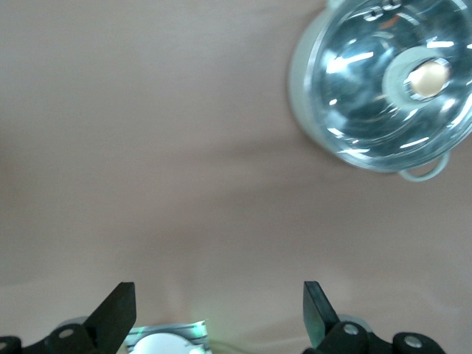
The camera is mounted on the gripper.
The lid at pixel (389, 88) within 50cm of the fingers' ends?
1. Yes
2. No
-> 1. Yes
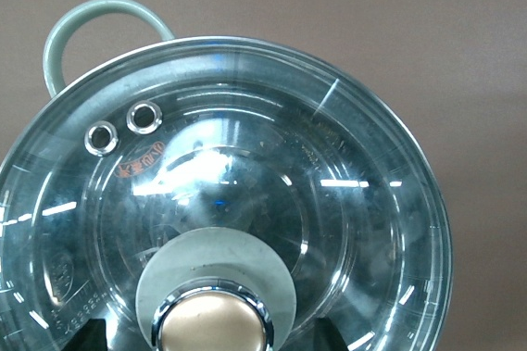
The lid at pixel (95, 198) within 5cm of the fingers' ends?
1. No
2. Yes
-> 1. No
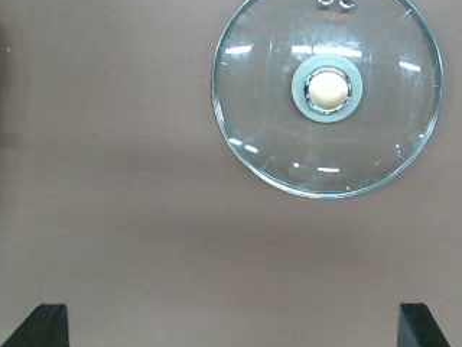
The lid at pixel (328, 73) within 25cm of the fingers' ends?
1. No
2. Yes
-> 1. No
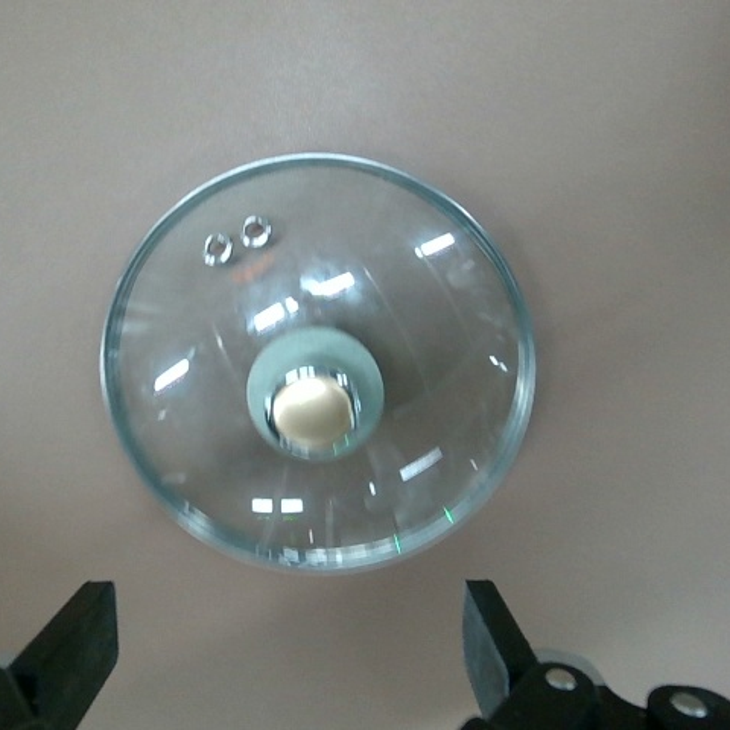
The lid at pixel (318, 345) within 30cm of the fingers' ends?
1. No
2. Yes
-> 2. Yes
